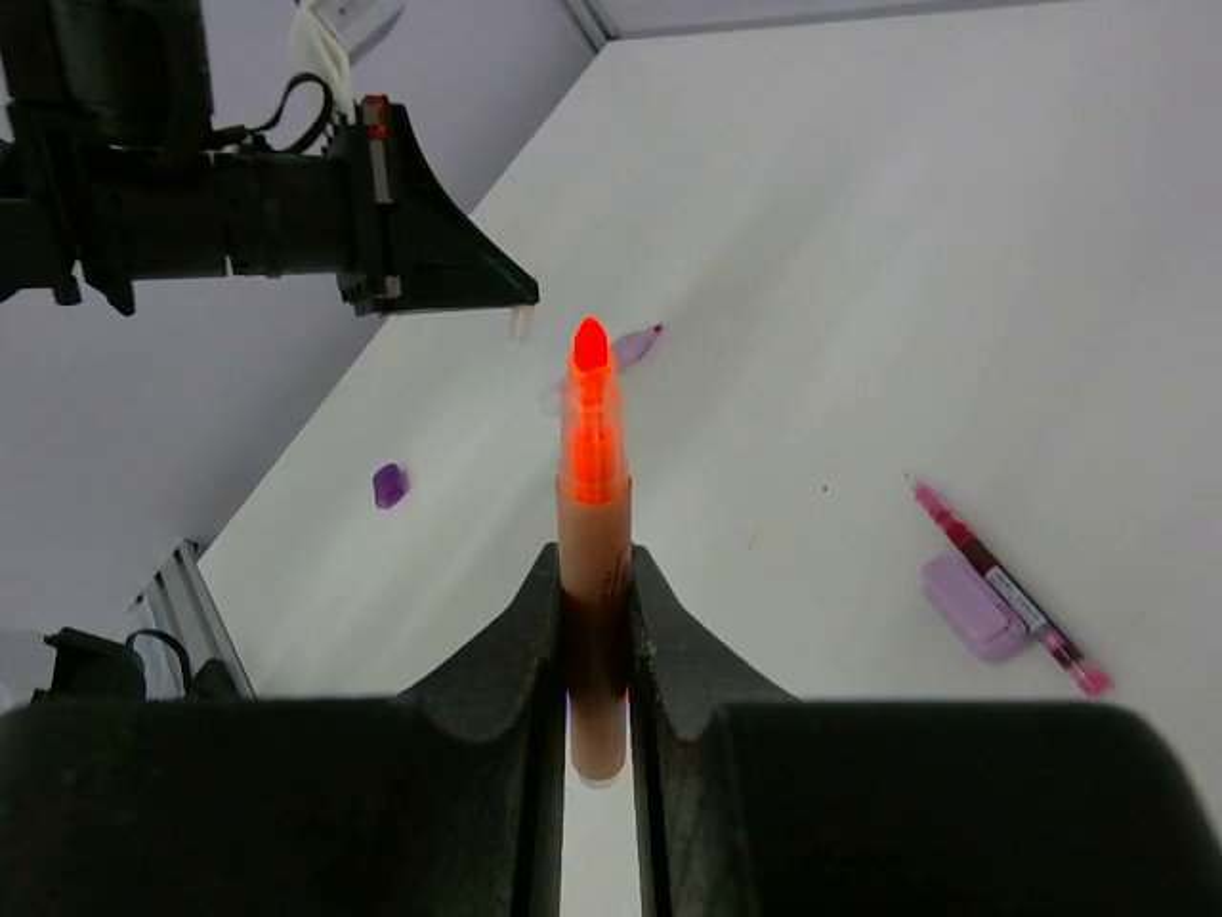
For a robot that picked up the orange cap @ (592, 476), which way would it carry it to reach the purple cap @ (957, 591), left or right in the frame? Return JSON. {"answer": "right"}
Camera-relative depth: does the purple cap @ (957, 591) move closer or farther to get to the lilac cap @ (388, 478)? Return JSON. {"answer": "farther"}
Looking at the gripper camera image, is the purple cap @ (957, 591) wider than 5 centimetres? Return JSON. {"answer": false}
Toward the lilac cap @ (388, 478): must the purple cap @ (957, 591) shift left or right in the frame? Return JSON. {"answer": "left"}
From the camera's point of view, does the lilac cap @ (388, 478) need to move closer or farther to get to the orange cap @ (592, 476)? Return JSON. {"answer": "closer"}
